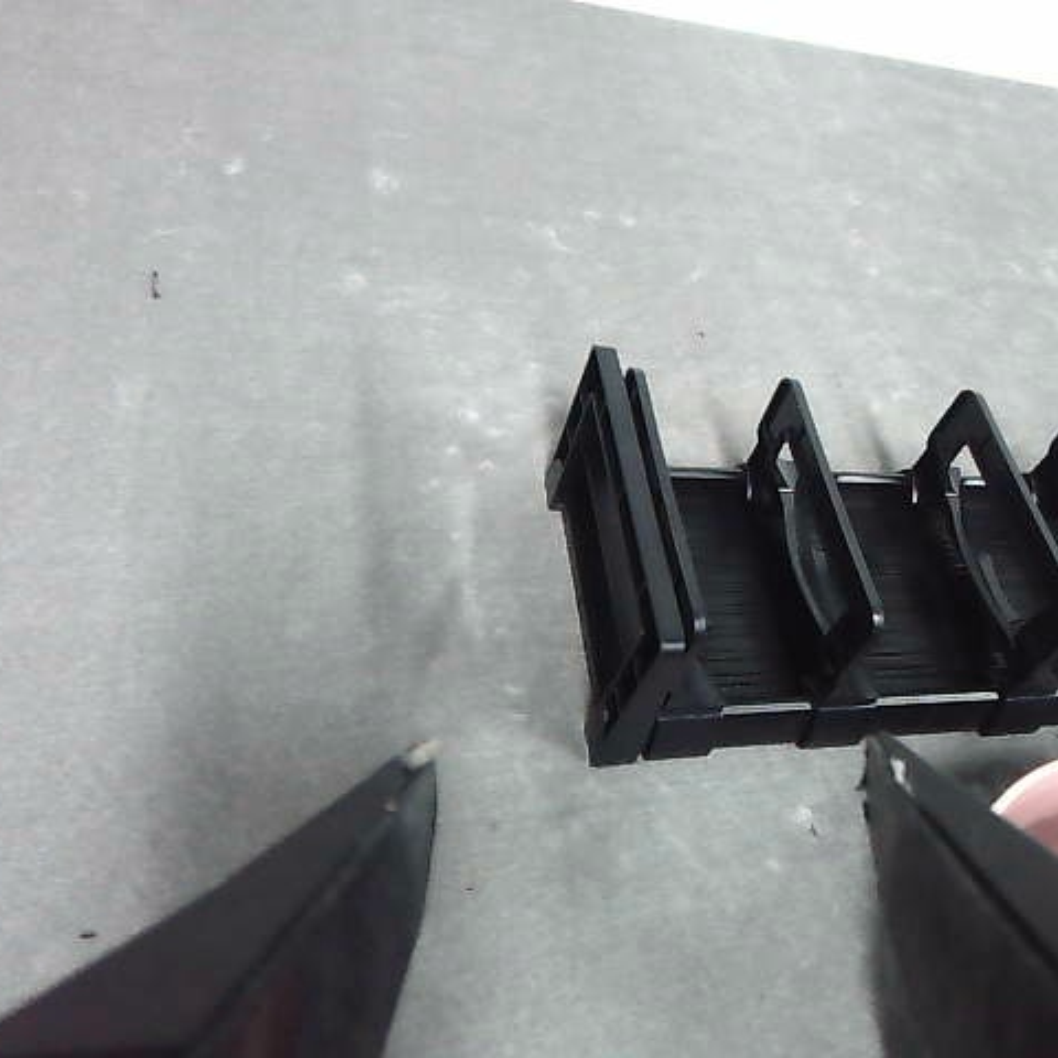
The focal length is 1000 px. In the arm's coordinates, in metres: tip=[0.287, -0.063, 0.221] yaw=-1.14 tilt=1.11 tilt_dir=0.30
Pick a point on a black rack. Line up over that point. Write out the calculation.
Black rack: at (776, 596)
Where the gripper would land: below the picture
Offset right in the picture ≈ 0.095 m
Offset up in the picture ≈ 0.183 m
Picture right, in the arm's axes = (cos(yaw), sin(yaw)) = (cos(-1.14), sin(-1.14)) = (0.418, -0.909)
Picture up, in the arm's axes = (-sin(yaw), cos(yaw)) = (0.909, 0.418)
Move = offset right × picture right + offset up × picture up = 0.095 × (0.418, -0.909) + 0.183 × (0.909, 0.418) = (0.206, -0.010) m
Target = tip + move = (0.287, -0.063) + (0.206, -0.010) = (0.493, -0.073) m
Length of the move = √(0.206² + (-0.010)²) = 0.206 m
Already lined up (within 0.02 m)? 0.206 ≥ 0.02, so no
